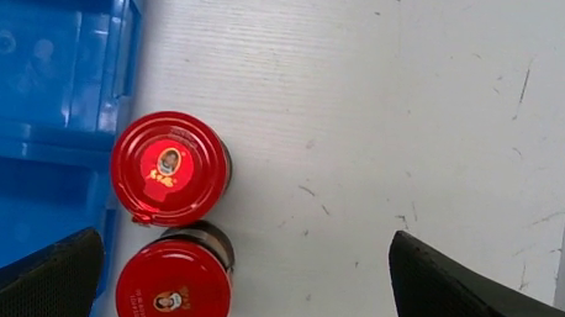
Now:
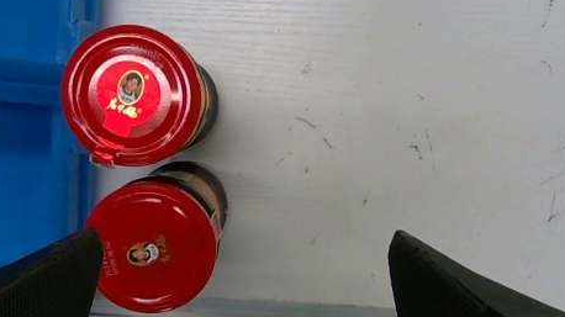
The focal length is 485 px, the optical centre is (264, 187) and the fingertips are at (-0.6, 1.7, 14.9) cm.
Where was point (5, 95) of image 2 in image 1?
[57, 159]
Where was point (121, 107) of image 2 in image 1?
[160, 177]
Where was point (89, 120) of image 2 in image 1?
[132, 187]
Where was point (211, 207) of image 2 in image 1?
[226, 263]
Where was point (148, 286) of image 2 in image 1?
out of view
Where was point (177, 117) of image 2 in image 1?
[205, 187]
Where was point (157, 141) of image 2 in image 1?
[186, 206]
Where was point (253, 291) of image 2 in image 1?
out of view
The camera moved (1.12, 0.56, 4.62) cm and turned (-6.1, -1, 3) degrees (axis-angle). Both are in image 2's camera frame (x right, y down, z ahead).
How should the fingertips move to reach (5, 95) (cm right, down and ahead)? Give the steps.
Same point in image 1: (57, 159)
Lens distortion: small
Without the rotation = (57, 159) rotated by (6.1, 1, -3) degrees = (62, 118)
Shift in x = 62 - 5 = 57 px
Pixels from centre = 62 - 264 = -202 px
Depth = (focal length · move right - pixels from centre · move ahead) / shift = (485 · 1.12 - (-202) · 4.62) / 57 = (543.2 - (-933.24)) / 57 = 1476.44 / 57 = 25.9 cm
Right of the camera = (x - centre x) · depth / focal length = (5 - 264) · 25.9 / 485 = -13.8 cm
Down from the camera = (y - centre y) · depth / focal length = (95 - 187) · 25.9 / 485 = -4.9 cm
From the fingertips = (right, down, depth) - fingertips = (-13.8, -4.9, 25.9) - (-0.6, 1.7, 14.9) = (-13.2, -6.6, 11.0) cm
Between the fingers? no
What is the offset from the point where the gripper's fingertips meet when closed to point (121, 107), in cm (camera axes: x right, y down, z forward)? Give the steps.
Same point in image 1: (160, 177)
Lens distortion: small
Without the rotation = (160, 177) rotated by (6.1, 1, -3) degrees = (166, 130)
Shift in x = 166 - 121 = 45 px
Pixels from centre = 166 - 264 = -98 px
Depth = (focal length · move right - pixels from centre · move ahead) / shift = (485 · 1.12 - (-98) · 4.62) / 45 = (543.2 - (-452.76)) / 45 = 995.96 / 45 = 22.1 cm
Right of the camera = (x - centre x) · depth / focal length = (121 - 264) · 22.1 / 485 = -6.5 cm
Down from the camera = (y - centre y) · depth / focal length = (107 - 187) · 22.1 / 485 = -3.6 cm
From the fingertips = (right, down, depth) - fingertips = (-6.5, -3.6, 22.1) - (-0.6, 1.7, 14.9) = (-5.9, -5.3, 7.2) cm
Between the fingers? no
